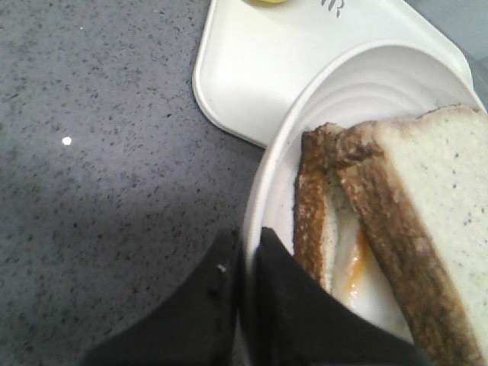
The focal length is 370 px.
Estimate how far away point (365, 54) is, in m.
0.167
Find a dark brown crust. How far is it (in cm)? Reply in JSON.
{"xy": [402, 245], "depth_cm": 15.2}
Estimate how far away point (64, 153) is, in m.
0.204
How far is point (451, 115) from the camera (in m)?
0.186
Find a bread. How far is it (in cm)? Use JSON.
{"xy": [414, 174], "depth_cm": 15.6}
